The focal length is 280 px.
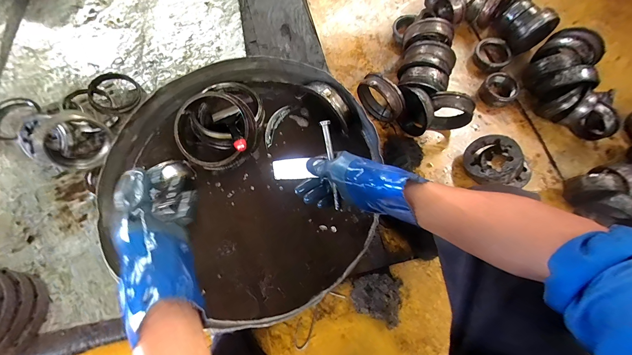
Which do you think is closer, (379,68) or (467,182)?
(467,182)

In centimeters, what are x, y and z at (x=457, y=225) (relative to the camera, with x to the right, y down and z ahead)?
(19.0, 6.5, 37.2)

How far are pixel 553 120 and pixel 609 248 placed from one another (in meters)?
1.010

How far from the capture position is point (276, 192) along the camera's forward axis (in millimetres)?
613

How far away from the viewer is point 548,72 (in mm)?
1033

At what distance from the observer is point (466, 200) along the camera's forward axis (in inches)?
14.31

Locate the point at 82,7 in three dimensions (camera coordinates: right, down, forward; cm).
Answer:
(-105.2, -76.4, 124.6)

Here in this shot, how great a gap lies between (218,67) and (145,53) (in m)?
0.732

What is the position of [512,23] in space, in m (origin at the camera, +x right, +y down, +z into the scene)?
(0.827, -0.650, 1.167)

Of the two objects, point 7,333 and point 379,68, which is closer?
point 7,333

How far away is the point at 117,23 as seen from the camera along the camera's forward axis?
122.2cm

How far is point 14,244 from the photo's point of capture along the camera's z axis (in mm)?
895

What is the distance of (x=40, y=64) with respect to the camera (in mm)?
1130

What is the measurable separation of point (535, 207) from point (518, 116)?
0.973 meters

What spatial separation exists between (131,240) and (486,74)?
4.604 ft

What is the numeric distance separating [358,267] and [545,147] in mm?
866

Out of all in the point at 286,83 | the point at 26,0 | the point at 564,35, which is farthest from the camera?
the point at 26,0

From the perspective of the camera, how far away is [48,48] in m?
1.171

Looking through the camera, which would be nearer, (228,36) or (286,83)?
(286,83)

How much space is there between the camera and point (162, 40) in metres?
1.165

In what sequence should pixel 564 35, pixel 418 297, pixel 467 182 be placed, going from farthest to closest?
1. pixel 564 35
2. pixel 467 182
3. pixel 418 297

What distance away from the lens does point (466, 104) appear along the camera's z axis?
90.7cm

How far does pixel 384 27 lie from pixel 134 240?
128.6cm
